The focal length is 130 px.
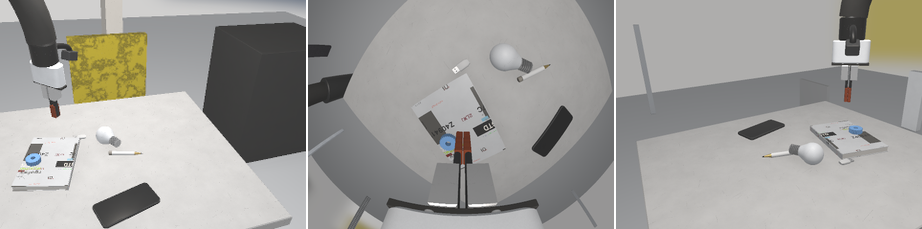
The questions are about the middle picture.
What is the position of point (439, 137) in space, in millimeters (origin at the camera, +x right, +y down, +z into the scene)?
(-49, 53, 276)

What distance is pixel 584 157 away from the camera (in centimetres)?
133.0

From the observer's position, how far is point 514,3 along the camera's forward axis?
18.5 centimetres

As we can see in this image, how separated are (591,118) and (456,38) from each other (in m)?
0.500

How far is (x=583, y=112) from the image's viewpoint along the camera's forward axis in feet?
0.867

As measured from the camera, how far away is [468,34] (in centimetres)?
21.8

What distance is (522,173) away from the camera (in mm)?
333

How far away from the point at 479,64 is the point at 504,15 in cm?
13.0

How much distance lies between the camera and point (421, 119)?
0.263m

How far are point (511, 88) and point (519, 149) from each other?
164 mm

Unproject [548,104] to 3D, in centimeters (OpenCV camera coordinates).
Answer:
(21.7, -2.5, 26.0)

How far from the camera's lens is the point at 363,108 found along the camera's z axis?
274 mm

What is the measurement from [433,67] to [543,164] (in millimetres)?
423

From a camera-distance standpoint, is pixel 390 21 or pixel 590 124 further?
pixel 590 124

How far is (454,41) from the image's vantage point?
0.734 feet

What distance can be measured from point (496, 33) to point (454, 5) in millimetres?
112

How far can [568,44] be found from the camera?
0.674 feet

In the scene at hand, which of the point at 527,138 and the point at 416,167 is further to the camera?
the point at 416,167

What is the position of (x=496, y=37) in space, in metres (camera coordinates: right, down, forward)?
(0.073, -0.158, 0.218)

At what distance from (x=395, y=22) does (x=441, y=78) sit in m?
0.180
